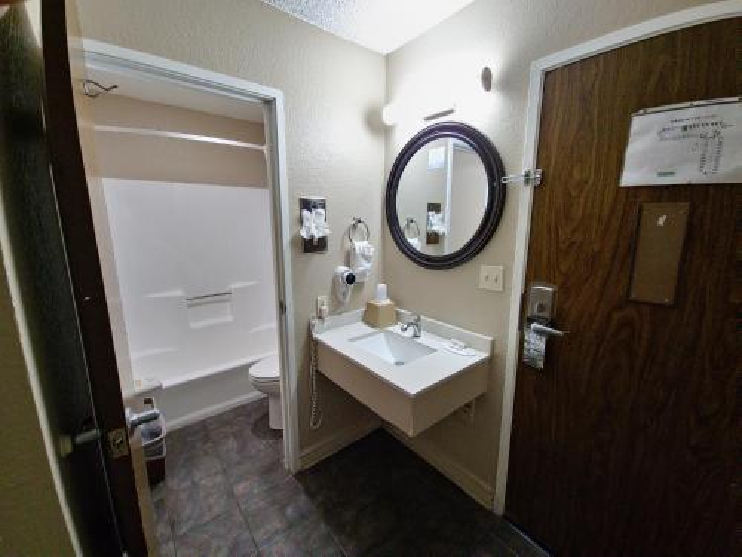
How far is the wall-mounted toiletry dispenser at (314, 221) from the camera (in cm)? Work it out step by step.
Edge pixels: (313, 197), (315, 253)
True size ≈ 29.4 cm
Size in pixels = sqrt((315 - 313)^2 + (253 - 197)^2) = 56 px
Focal length ≈ 310 px
Depth = focal length * true size / size in pixels = 310 * 29.4 / 56 = 162.8 cm
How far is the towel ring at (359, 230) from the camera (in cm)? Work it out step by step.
Edge pixels: (358, 217), (358, 240)
True size ≈ 13.8 cm
Size in pixels = 240 - 217 = 23 px
Depth = focal length * true size / size in pixels = 310 * 13.8 / 23 = 186.0 cm
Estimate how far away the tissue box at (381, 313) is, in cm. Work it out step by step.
Edge pixels: (362, 314), (396, 314)
True size ≈ 20.1 cm
Size in pixels = 396 - 362 = 34 px
Depth = focal length * true size / size in pixels = 310 * 20.1 / 34 = 183.3 cm
